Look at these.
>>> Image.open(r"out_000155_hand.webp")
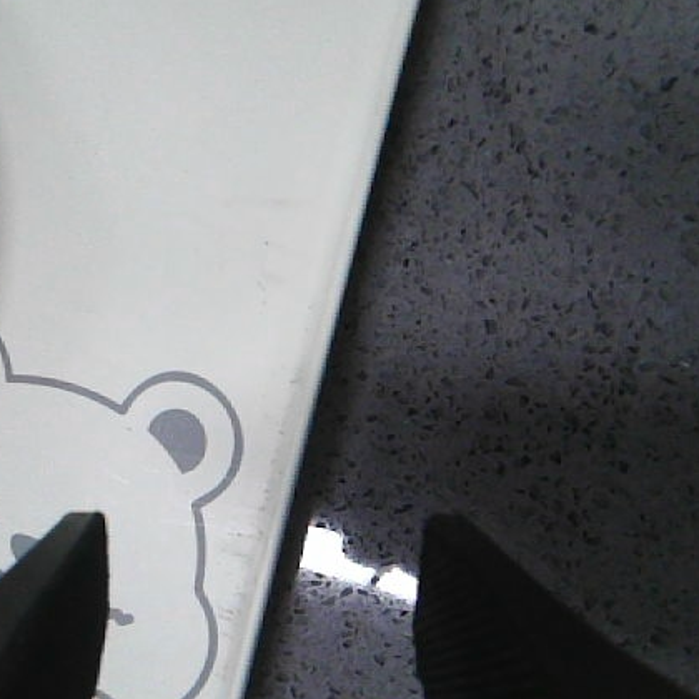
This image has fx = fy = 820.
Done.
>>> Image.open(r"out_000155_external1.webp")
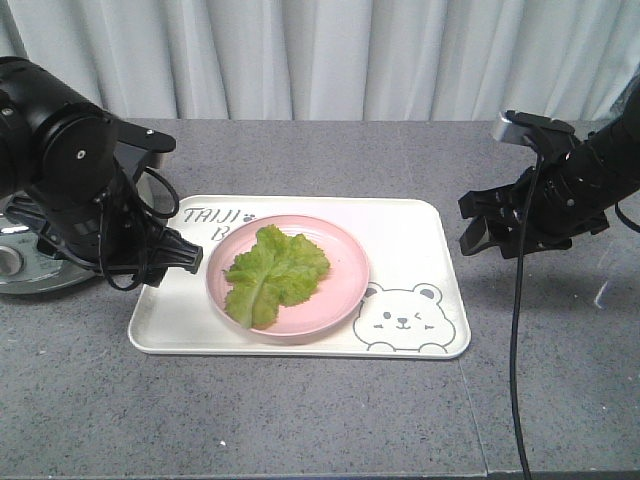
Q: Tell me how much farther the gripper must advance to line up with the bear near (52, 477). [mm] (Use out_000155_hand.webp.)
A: 94 millimeters forward.
